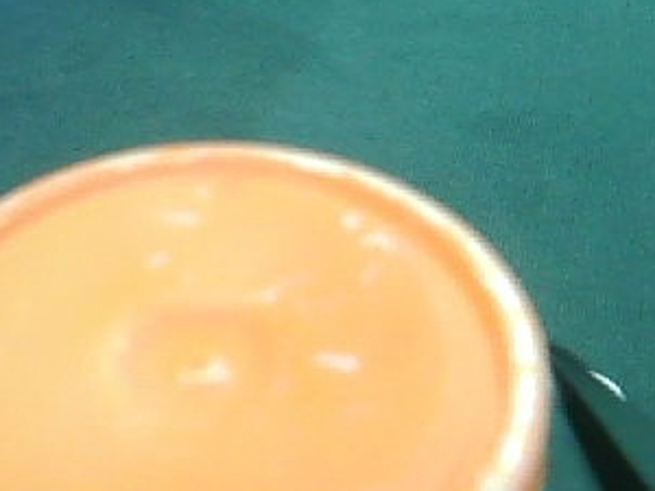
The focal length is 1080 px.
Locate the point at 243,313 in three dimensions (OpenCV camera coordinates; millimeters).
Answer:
(-7, 5, 86)

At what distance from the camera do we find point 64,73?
67.6cm

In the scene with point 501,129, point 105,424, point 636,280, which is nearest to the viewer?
point 105,424

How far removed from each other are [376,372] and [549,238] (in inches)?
18.72

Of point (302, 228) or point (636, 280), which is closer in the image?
point (302, 228)

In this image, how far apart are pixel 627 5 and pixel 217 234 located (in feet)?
2.304

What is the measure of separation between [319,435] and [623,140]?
22.26 inches

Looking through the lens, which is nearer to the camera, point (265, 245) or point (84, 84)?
point (265, 245)

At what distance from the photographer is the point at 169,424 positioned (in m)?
0.077

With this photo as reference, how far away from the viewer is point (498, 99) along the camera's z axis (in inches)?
25.52

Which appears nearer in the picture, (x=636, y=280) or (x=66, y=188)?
(x=66, y=188)

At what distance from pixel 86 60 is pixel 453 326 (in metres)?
0.638

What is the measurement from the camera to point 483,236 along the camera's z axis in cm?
54.5

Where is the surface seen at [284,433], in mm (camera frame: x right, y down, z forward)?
(-3, 13, 78)

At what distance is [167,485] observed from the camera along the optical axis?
0.074 metres

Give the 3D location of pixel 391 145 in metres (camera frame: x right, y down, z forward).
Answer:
(0.036, -0.057, 0.611)

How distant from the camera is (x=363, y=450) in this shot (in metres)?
0.077

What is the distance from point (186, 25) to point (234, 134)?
15.0cm

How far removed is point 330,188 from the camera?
0.313 feet

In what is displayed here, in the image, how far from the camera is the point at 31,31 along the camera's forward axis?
0.722 meters

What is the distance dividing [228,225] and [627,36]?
0.662 meters

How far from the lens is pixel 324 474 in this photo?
0.076 meters

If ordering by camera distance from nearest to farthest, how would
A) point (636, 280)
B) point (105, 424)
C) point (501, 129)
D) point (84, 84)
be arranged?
1. point (105, 424)
2. point (636, 280)
3. point (501, 129)
4. point (84, 84)
